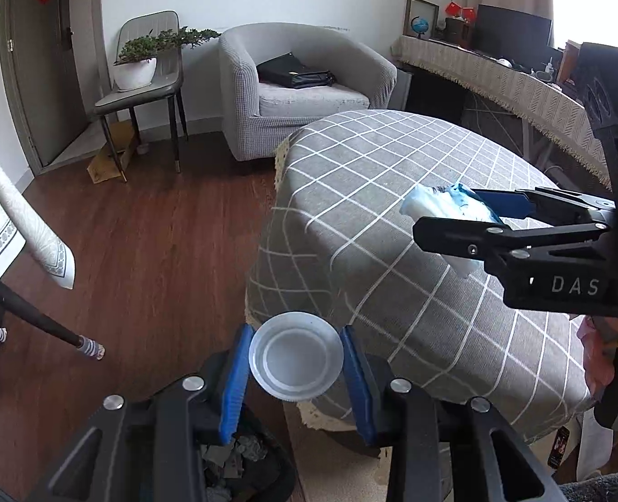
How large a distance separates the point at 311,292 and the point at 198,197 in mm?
954

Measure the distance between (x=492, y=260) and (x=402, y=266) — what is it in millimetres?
82

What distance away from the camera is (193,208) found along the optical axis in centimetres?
100.3

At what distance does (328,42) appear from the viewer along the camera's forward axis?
1.118 meters

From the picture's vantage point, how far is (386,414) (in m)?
0.069

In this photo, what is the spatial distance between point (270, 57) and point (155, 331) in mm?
1352

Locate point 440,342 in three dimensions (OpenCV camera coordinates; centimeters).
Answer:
(7.5, 5.1, 13.8)

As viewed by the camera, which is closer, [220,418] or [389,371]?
[220,418]

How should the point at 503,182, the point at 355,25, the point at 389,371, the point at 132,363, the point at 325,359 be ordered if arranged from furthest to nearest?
1. the point at 355,25
2. the point at 132,363
3. the point at 503,182
4. the point at 325,359
5. the point at 389,371

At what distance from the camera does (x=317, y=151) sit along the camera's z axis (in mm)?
274

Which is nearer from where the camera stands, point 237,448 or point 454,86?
point 237,448

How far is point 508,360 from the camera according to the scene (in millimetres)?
129

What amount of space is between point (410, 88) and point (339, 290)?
159.9 cm

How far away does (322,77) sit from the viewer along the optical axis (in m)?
1.097

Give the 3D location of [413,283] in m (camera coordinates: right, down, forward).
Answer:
(0.066, 0.020, 0.167)

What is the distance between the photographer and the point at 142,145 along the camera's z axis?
1329 mm

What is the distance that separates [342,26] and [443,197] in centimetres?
166.6

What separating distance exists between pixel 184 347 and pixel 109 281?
384mm

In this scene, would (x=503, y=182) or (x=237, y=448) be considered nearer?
(x=503, y=182)

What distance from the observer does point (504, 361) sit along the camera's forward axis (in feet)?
0.422

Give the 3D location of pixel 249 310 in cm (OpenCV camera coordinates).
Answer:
(-7.7, 7.7, 34.7)

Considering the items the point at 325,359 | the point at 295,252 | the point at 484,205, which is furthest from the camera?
the point at 295,252

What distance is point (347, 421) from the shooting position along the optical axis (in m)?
0.194
